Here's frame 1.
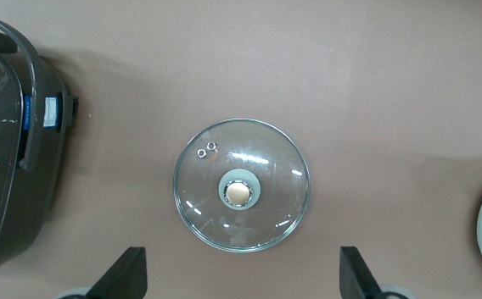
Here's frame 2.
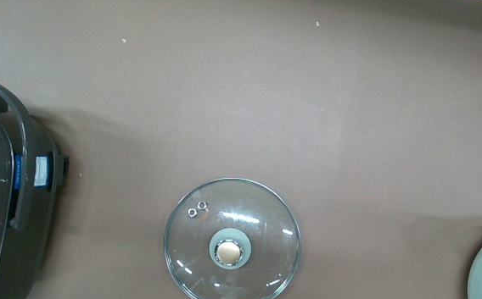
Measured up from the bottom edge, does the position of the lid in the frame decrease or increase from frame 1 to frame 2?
Decrease
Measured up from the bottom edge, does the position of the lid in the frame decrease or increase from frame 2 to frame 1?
Increase
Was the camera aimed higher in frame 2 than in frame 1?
Yes
